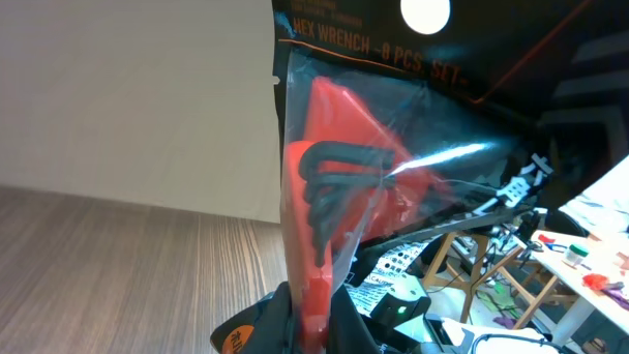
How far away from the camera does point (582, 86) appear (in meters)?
0.091

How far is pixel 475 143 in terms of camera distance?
0.102 meters

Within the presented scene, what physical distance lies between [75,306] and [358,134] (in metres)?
0.628

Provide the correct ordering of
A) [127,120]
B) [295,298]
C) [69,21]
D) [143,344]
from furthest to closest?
[127,120] > [69,21] > [143,344] > [295,298]

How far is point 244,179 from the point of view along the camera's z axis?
849 millimetres

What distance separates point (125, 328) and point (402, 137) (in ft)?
1.947

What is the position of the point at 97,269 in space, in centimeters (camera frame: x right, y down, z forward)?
(-39.8, 17.0, 60.8)

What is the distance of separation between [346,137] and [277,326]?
0.181 ft

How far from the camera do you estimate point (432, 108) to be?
0.328 feet

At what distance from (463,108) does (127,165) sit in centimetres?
82.1

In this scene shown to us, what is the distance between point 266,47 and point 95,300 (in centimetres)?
57.1

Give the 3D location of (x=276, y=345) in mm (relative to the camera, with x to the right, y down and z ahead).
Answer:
(-7, 31, 62)

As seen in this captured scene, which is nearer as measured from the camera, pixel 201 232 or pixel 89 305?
pixel 89 305

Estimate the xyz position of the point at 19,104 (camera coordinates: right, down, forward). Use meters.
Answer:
(-0.591, -0.146, 0.663)

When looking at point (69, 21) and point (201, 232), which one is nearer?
point (69, 21)

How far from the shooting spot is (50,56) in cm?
63.5

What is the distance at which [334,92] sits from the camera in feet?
0.323

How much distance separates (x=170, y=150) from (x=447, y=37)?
77.4 centimetres

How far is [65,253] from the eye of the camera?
0.618 metres

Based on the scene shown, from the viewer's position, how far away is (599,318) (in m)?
1.171

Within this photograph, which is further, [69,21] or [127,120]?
[127,120]

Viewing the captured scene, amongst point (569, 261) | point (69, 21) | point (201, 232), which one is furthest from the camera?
point (569, 261)

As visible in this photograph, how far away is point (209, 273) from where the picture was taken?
2.256ft
